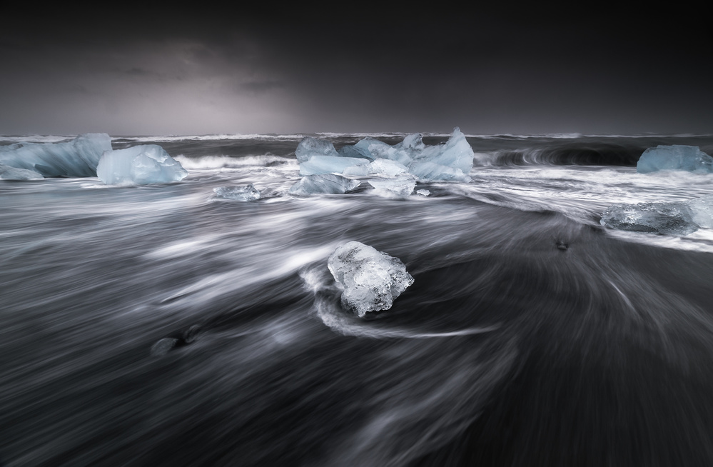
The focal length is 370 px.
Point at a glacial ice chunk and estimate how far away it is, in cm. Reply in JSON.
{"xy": [651, 218], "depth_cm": 406.1}
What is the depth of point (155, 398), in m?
2.00
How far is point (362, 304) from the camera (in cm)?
259.8
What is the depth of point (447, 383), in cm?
208.7
